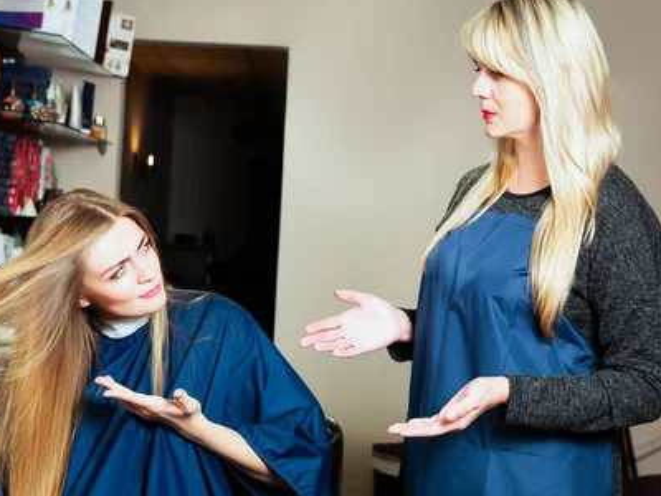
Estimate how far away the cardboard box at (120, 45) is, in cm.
391.8
